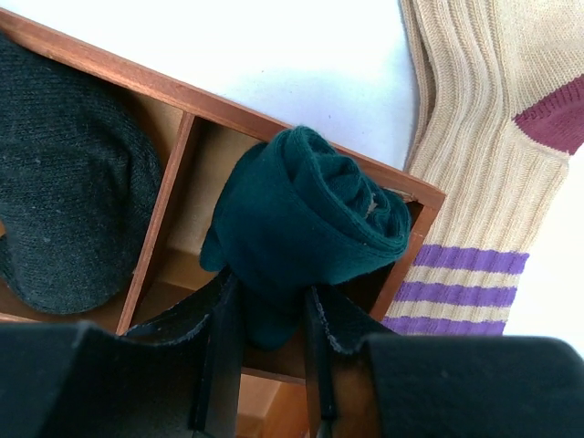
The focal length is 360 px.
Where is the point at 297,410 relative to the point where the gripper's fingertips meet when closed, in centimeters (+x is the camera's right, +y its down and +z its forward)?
(0.9, 7.0, 1.6)

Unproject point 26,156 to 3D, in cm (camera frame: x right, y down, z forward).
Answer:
(-7.3, -1.8, 9.8)

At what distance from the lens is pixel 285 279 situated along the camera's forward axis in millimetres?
113

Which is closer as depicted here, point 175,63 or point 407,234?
point 407,234

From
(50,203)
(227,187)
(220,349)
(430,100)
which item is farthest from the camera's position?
(430,100)

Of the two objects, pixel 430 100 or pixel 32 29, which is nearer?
pixel 32 29

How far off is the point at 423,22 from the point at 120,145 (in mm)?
121

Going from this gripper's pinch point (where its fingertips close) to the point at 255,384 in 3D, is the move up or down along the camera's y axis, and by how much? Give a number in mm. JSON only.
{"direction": "down", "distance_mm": 65}

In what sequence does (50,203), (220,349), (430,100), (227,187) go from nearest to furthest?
1. (220,349)
2. (50,203)
3. (227,187)
4. (430,100)

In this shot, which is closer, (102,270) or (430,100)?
(102,270)

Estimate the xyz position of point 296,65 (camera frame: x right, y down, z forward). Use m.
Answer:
(0.002, -0.064, 0.145)

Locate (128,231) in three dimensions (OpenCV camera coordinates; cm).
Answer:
(-5.7, 0.4, 12.5)

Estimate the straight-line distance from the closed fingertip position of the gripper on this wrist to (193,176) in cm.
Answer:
5.0

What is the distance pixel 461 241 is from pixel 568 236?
0.07 m

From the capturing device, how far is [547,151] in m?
0.16

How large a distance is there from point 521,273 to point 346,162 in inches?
5.49

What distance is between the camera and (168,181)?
0.370 ft

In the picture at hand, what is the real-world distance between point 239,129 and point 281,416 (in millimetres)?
141

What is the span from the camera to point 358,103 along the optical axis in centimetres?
15.3

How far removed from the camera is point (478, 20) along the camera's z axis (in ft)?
0.46

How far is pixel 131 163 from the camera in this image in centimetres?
12.3

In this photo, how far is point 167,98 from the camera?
105mm

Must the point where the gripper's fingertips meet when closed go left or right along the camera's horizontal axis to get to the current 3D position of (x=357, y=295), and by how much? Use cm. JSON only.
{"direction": "right", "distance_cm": 3.2}

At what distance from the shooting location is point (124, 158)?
0.388ft

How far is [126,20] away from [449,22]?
0.405ft

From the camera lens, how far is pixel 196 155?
0.479ft

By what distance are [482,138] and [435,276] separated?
68 mm
